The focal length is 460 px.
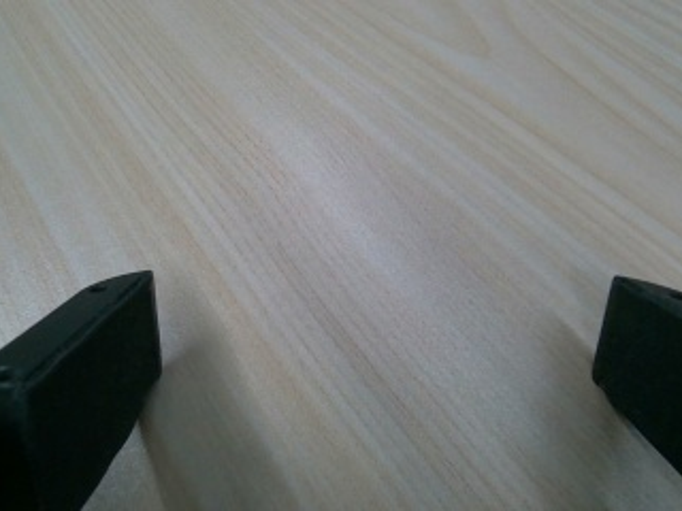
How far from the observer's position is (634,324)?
0.08 m

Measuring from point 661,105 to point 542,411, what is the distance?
0.10m

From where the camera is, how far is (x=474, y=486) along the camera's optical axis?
88 millimetres

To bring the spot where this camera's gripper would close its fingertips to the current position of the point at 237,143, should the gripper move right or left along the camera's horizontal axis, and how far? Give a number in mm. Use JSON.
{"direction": "left", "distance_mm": 34}

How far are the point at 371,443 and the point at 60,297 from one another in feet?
0.25

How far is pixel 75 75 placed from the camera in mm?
137

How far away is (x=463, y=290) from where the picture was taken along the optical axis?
0.350 ft

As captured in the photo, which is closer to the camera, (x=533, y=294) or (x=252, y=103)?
(x=533, y=294)

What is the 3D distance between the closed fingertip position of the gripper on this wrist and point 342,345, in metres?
0.02

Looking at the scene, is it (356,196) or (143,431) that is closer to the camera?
(143,431)

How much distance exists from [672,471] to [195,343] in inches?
3.87

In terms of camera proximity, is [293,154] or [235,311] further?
[293,154]

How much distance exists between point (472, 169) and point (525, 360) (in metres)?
0.05

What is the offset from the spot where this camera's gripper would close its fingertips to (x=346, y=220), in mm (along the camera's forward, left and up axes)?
(2, 5, 15)

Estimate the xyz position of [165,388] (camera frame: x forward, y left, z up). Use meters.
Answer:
(0.095, 0.037, -0.028)

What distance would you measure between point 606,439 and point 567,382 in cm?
1.2

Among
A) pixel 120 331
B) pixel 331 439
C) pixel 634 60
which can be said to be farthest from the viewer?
pixel 634 60

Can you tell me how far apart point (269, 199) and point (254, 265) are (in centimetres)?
1.9

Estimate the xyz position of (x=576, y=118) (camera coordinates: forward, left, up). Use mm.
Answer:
(132, -66, 39)

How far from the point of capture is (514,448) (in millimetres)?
91

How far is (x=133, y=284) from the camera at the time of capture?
0.07m

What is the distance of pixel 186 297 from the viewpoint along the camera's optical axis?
0.10m

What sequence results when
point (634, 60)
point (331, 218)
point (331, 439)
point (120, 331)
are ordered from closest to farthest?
point (120, 331) → point (331, 439) → point (331, 218) → point (634, 60)

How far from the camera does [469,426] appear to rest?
0.304ft

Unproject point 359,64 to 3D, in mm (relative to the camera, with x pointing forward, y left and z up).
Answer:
(140, -5, 58)

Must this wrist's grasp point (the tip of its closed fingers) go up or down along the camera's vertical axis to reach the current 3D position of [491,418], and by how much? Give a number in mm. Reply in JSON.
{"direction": "down", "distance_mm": 26}

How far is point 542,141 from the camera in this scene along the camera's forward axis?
0.418 ft
